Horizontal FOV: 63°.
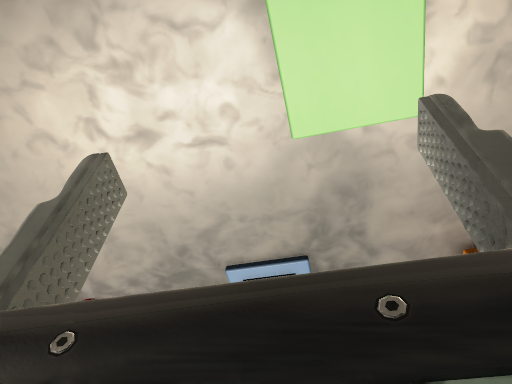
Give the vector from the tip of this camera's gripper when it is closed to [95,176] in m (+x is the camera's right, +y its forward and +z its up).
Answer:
(-0.057, -0.010, -0.010)

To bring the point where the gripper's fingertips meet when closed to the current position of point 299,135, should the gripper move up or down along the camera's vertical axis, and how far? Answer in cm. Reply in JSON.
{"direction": "up", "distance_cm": 2.4}

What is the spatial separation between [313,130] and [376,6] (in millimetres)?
86

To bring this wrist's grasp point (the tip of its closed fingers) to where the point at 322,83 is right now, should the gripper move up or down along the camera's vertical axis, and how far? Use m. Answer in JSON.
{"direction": "up", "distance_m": 0.054}

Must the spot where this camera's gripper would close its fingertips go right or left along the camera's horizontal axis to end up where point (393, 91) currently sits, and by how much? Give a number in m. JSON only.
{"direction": "right", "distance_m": 0.088}

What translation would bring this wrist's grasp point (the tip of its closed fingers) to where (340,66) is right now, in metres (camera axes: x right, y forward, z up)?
(0.051, 0.108, 0.063)

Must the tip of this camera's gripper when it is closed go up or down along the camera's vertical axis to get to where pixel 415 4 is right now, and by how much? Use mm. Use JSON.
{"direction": "up", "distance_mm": 92}

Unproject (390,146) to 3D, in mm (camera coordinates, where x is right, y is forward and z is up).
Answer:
(129, 396, 44)

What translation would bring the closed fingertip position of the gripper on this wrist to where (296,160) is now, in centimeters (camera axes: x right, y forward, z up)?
(3.8, 25.6, 1.5)

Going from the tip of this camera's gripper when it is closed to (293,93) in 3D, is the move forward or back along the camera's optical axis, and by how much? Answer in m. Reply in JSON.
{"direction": "forward", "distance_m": 0.119}

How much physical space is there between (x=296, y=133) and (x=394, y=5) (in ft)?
0.321

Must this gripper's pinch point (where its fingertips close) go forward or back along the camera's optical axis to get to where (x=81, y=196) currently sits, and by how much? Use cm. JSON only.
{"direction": "back", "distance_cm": 2.0}

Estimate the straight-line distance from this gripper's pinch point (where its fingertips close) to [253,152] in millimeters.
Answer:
252

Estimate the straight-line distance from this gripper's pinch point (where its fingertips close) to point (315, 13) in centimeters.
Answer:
13.0

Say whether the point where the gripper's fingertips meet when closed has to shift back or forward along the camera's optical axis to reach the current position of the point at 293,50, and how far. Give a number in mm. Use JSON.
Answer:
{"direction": "forward", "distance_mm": 102}

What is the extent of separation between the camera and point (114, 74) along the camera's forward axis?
0.358m

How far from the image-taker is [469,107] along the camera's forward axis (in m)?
0.371

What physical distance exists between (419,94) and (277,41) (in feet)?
0.325

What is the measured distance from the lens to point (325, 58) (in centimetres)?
25.7

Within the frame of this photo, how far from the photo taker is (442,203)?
43.6 cm
